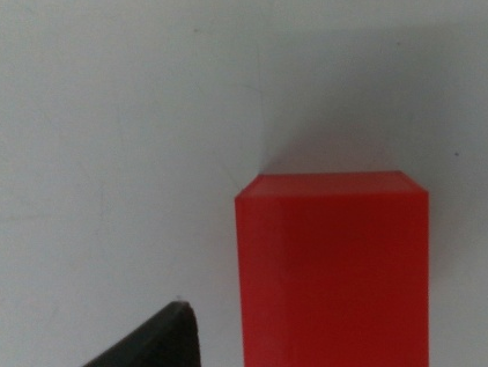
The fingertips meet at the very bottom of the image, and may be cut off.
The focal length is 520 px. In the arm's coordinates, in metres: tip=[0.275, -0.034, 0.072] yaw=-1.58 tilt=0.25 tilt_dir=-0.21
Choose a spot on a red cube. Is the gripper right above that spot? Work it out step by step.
Red cube: pixel (334, 276)
Spot straight below the gripper: (348, 329)
Offset right in the image ≈ -0.003 m
Offset up in the image ≈ 0.014 m
Image right, in the arm's axes = (cos(yaw), sin(yaw)) = (cos(-1.58), sin(-1.58)) = (-0.009, -1.000)
Image up, in the arm's axes = (-sin(yaw), cos(yaw)) = (1.000, -0.009)
Move = offset right · image right + offset up · image up = -0.003 · (-0.009, -1.000) + 0.014 · (1.000, -0.009) = (0.014, 0.003) m
Target = tip + move = (0.275, -0.034) + (0.014, 0.003) = (0.289, -0.031) m
Distance to move = √(0.014² + 0.003²) = 0.014 m
Lined up (within 0.02 m)? 0.014 < 0.02, so yes
